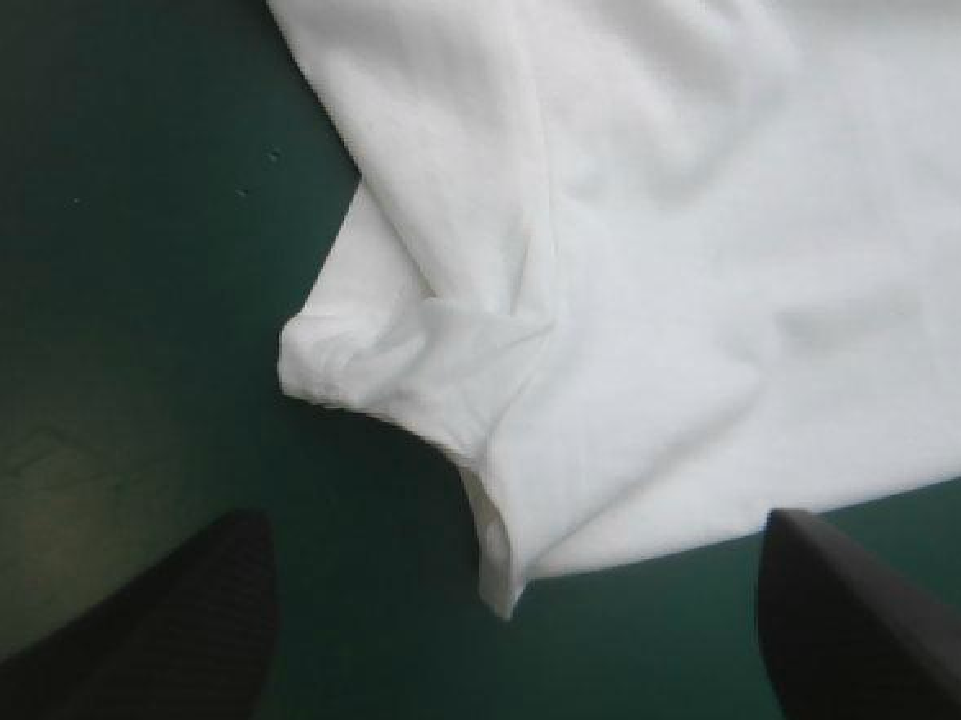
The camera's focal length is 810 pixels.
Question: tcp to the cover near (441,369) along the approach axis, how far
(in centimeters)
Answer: 8.8 cm

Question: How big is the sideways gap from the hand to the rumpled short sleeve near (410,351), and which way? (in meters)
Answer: left by 0.028 m

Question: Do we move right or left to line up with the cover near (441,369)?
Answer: left

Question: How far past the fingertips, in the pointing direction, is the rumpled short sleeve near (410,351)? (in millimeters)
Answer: 96 mm

